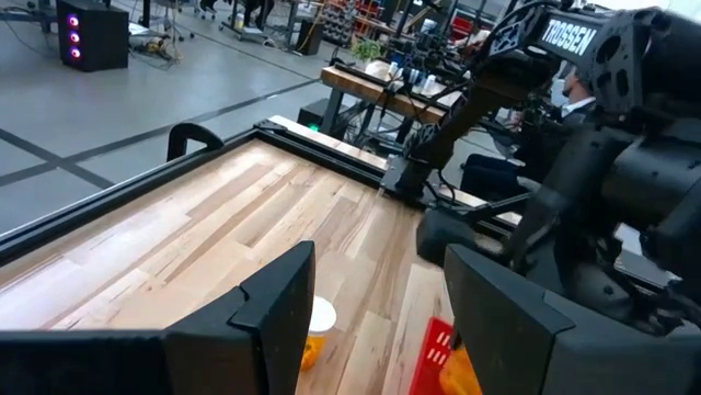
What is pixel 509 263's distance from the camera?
27.0 cm

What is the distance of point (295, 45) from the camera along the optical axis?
16.591ft

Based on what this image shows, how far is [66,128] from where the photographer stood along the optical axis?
2210mm

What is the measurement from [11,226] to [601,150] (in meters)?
2.037

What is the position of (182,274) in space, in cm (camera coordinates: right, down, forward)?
(-20.4, 8.9, 42.1)

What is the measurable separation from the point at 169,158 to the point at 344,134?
166.8 centimetres

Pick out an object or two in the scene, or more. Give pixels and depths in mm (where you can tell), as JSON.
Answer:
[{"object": "white-capped orange pill bottle", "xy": [315, 328]}, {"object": "red basket", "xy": [435, 353], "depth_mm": 347}, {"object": "wooden table", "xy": [219, 224], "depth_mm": 519}]

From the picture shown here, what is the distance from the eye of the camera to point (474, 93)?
506 millimetres

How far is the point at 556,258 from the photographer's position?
0.767ft

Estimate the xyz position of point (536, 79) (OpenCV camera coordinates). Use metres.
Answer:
(0.232, -0.153, 0.445)

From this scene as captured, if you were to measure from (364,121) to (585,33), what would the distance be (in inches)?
83.32

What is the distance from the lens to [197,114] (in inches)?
116.62

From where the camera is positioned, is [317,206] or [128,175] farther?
[128,175]

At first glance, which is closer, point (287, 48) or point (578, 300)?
point (578, 300)

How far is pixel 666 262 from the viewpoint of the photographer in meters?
0.173

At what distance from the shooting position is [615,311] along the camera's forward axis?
7.66 inches

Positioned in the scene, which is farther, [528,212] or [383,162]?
[383,162]

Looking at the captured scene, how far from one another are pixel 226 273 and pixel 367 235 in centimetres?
25.1
